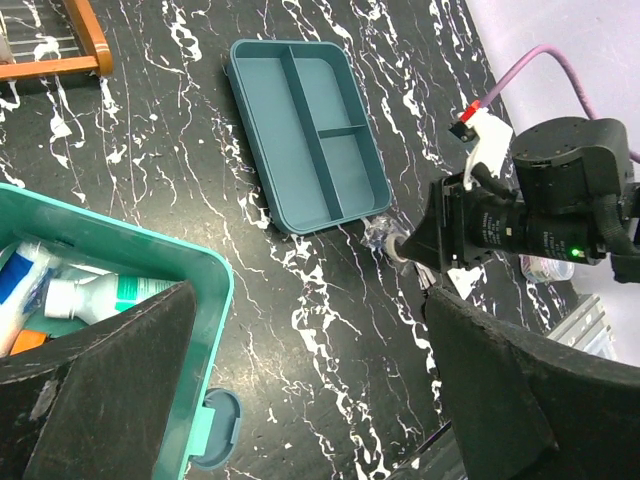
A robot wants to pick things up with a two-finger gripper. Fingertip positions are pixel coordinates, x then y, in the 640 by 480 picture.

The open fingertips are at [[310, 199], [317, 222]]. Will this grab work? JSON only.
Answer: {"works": false, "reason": "too_narrow"}

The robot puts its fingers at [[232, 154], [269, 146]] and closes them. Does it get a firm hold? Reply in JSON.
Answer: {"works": true}

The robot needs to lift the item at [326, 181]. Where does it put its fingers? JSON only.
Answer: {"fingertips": [[286, 117], [314, 112]]}

